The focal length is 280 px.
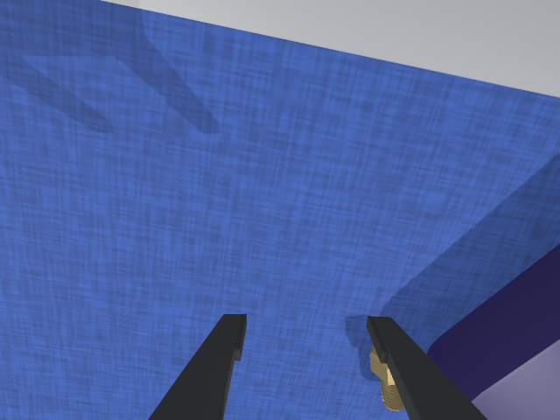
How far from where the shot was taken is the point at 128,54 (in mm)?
143

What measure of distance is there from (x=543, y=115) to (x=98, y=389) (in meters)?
0.349

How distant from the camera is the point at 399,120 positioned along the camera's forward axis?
5.97 inches

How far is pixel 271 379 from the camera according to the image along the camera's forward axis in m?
0.210

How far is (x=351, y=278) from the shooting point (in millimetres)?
182

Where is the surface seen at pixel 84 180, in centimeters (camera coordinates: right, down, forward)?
(-11.6, -1.7, 16.3)

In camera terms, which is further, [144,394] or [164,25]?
[144,394]

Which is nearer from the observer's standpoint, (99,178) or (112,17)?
(112,17)

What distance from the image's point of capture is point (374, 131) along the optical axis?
0.504 feet

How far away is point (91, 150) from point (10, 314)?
139mm

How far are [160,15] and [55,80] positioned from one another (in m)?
0.067

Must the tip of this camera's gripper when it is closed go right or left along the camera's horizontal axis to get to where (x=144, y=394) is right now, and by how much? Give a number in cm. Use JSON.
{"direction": "left", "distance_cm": 11.6}

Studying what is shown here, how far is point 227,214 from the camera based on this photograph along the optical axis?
16.9 centimetres

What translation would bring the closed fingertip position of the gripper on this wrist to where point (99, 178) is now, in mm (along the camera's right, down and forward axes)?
(-117, -61, 58)

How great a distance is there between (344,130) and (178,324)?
170 mm

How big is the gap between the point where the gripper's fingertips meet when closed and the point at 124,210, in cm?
13.0

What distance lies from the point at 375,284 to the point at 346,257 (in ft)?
0.096

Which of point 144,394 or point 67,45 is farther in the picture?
point 144,394

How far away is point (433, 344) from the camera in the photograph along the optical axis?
0.197m

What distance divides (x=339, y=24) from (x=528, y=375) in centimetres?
27.3

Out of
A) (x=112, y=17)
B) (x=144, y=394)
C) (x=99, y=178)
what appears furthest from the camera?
(x=144, y=394)

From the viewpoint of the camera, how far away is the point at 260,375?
0.684 ft

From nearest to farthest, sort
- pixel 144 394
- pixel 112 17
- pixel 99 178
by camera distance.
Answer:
1. pixel 112 17
2. pixel 99 178
3. pixel 144 394

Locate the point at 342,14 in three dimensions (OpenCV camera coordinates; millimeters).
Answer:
(31, -97, 137)

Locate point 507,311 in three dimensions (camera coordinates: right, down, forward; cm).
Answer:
(14.2, 6.4, 17.2)

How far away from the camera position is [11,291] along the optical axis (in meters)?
0.187
